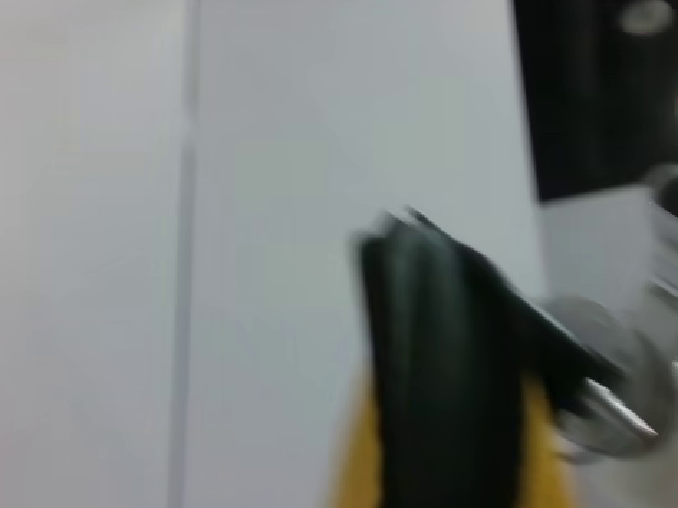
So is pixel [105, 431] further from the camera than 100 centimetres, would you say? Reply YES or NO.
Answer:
NO
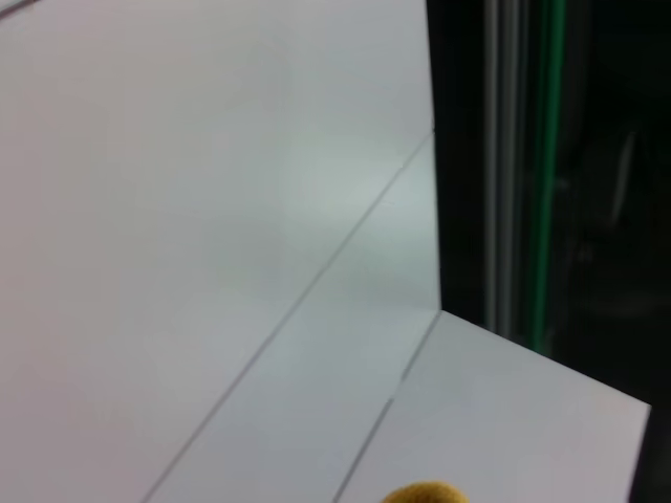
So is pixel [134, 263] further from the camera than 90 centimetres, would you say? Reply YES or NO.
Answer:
NO
